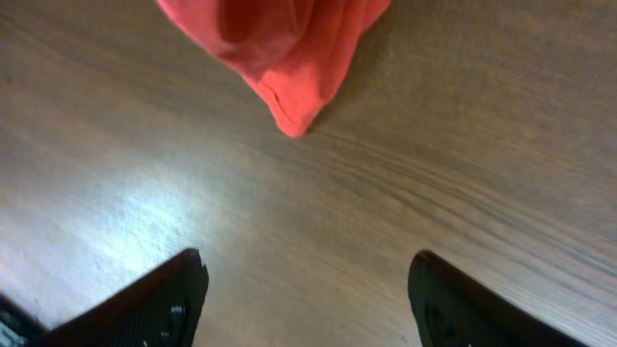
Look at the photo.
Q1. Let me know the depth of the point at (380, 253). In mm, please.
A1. 240 millimeters

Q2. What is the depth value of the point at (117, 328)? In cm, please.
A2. 6.2 centimeters

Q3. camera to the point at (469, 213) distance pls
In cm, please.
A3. 21.8 centimeters

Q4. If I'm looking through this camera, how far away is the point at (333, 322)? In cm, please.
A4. 25.8 centimeters

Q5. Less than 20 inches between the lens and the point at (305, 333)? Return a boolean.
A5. true

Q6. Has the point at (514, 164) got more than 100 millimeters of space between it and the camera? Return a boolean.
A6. true

